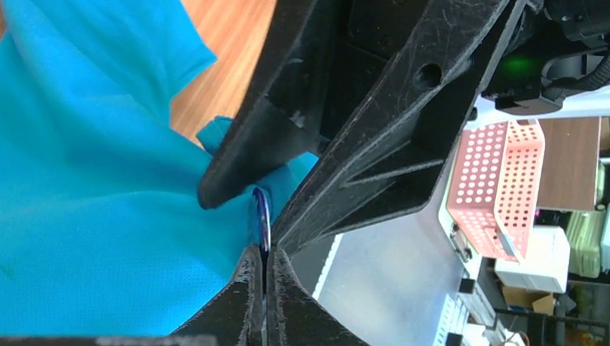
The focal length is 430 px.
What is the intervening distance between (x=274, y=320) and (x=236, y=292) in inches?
0.69

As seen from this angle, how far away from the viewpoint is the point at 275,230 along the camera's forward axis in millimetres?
147

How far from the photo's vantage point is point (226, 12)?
399 millimetres

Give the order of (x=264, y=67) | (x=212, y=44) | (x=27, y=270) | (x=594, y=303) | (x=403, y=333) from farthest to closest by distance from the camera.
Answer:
1. (x=594, y=303)
2. (x=403, y=333)
3. (x=212, y=44)
4. (x=27, y=270)
5. (x=264, y=67)

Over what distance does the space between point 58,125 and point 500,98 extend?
0.269 metres

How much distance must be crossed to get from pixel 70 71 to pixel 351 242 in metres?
0.384

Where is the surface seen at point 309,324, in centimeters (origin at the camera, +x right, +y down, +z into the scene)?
(0.1, 2.9, 8.1)

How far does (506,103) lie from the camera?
0.283 m

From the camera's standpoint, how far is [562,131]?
337.2 centimetres

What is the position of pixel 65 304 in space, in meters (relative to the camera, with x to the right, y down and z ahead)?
(-0.128, 0.070, 0.216)

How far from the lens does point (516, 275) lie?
11.235 ft

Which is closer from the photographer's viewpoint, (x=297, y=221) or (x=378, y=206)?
(x=297, y=221)

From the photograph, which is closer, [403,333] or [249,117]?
[249,117]

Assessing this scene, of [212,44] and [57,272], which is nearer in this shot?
[57,272]

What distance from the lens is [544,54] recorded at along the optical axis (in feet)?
0.837

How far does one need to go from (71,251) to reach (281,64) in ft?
0.507

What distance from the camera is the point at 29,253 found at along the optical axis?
0.716 feet

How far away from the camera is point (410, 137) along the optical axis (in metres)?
0.178

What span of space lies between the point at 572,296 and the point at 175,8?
4.655m

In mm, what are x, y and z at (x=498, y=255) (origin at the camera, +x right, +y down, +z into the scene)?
(354, 153, 818)

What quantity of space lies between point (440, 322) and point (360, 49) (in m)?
0.676

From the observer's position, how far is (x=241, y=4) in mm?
415

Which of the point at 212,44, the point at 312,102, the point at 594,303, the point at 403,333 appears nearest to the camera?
the point at 312,102
